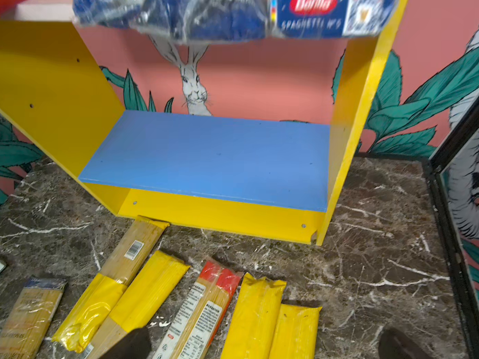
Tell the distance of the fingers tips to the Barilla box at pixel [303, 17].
~16.0 cm
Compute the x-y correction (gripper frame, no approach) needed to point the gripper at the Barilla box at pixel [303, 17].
2.2 cm right, 12.1 cm up
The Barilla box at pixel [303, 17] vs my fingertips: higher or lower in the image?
higher
